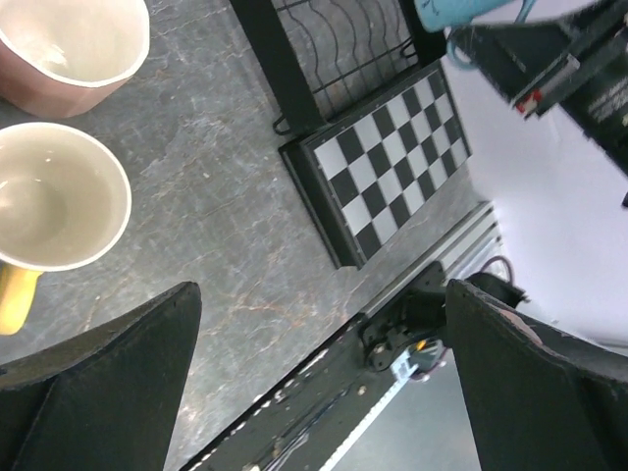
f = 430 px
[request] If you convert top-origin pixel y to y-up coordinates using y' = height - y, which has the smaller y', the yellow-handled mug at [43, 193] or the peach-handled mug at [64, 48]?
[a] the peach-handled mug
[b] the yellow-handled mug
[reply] b
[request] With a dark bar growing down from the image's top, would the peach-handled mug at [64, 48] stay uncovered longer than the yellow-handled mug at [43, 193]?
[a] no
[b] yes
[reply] a
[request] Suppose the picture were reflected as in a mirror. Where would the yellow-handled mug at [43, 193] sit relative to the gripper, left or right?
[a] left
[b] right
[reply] b
